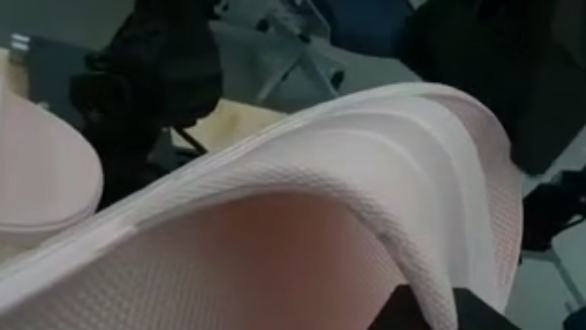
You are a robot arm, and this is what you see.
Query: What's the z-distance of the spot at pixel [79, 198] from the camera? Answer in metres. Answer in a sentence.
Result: From the viewpoint of this photo, the spot at pixel [79, 198] is 0.322 metres away.
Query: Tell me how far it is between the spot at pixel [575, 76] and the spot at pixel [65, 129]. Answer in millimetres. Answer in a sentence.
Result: The distance from the spot at pixel [575, 76] to the spot at pixel [65, 129] is 268 millimetres.
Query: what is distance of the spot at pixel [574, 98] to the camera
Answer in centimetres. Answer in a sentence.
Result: Along the camera's viewing axis, the spot at pixel [574, 98] is 18.1 centimetres out.
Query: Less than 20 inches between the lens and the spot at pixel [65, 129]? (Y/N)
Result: Y
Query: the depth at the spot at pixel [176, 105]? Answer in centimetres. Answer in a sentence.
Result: In camera coordinates, the spot at pixel [176, 105] has a depth of 47.0 centimetres.
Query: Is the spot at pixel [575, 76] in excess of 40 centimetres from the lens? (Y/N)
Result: N
